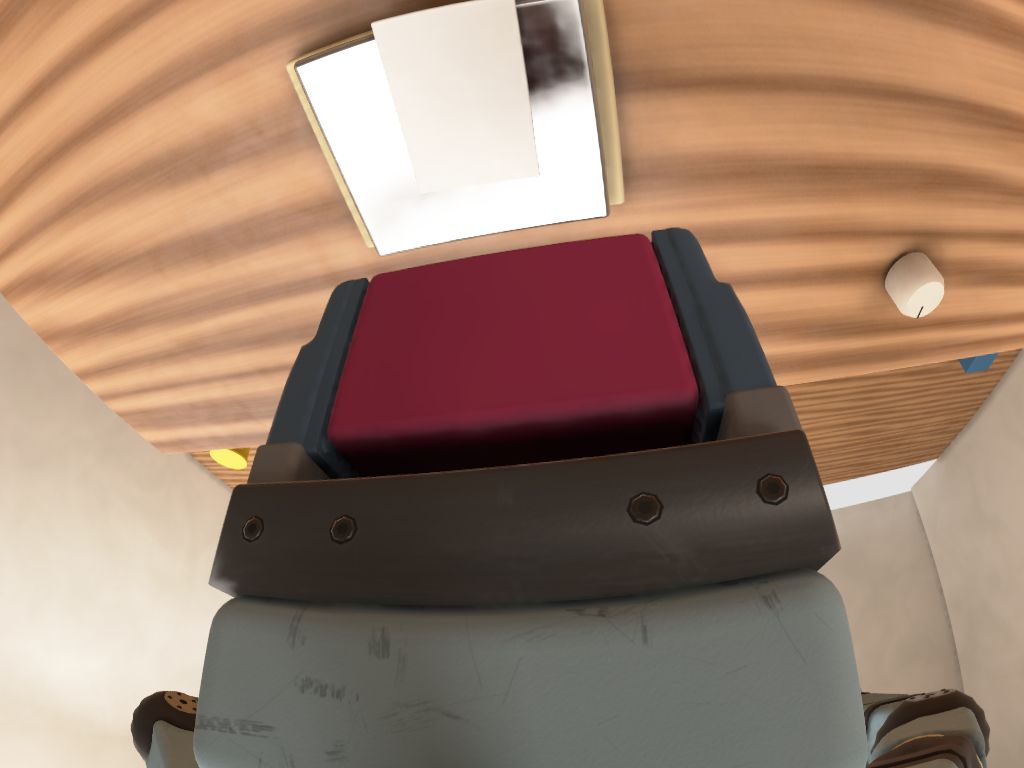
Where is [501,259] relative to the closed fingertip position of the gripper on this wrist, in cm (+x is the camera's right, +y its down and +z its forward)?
(-0.4, -0.8, -1.8)

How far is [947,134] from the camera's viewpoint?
0.642 feet

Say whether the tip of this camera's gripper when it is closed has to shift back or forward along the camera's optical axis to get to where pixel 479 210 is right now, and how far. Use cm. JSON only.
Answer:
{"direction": "forward", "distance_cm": 11.3}

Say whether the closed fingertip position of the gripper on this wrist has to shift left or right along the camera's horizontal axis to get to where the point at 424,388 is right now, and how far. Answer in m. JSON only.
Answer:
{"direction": "left", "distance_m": 0.018}

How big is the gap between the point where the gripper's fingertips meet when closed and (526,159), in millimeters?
121

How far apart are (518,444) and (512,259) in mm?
45

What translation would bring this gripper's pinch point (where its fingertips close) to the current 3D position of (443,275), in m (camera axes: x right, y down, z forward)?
(-0.017, -0.005, -0.018)

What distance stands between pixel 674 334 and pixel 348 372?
0.065 metres

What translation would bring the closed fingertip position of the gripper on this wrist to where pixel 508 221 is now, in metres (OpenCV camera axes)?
(-0.003, -0.064, 0.118)

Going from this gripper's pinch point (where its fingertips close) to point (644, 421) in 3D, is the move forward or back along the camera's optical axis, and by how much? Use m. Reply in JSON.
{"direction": "back", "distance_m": 0.046}

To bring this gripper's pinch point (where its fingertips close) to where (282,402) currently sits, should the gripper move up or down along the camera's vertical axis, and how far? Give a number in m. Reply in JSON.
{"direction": "down", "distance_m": 0.024}

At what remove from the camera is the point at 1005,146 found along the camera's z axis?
18.8 cm

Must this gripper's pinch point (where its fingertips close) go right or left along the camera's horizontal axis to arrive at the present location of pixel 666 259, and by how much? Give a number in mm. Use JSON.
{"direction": "right", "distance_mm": 32}

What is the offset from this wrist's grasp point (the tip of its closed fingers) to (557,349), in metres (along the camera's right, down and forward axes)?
(0.007, 0.014, -0.039)

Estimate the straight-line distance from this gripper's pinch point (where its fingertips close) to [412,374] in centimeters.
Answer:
4.5

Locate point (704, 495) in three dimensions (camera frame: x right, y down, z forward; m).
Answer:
(0.025, 0.015, 0.061)

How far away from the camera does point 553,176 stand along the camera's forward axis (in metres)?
0.226

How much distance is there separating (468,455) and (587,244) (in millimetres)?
55

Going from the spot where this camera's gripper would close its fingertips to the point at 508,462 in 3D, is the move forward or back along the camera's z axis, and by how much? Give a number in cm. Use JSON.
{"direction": "back", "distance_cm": 3.5}

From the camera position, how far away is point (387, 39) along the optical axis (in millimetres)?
167
